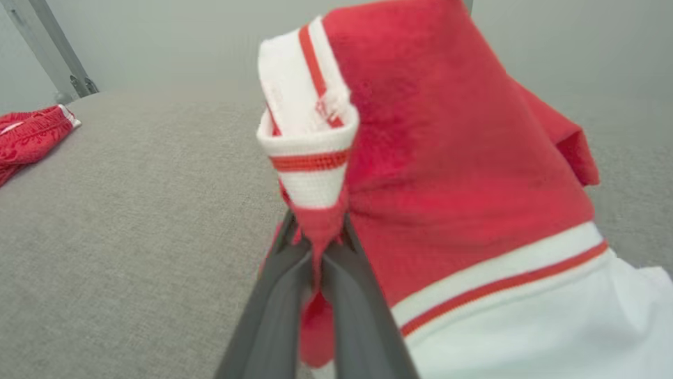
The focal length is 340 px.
<question>Report the depth value at the point at (249, 200).
A: 13.1 centimeters B: 25.0 centimeters C: 47.6 centimeters D: 6.9 centimeters</question>
<answer>B</answer>
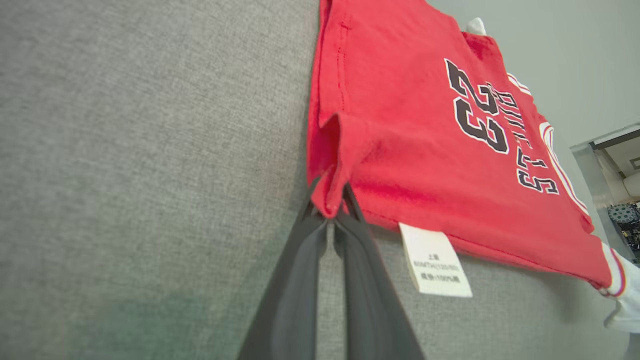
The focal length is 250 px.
<question>Report the depth value at the point at (277, 227).
A: 11.2 centimeters B: 5.7 centimeters</question>
<answer>A</answer>
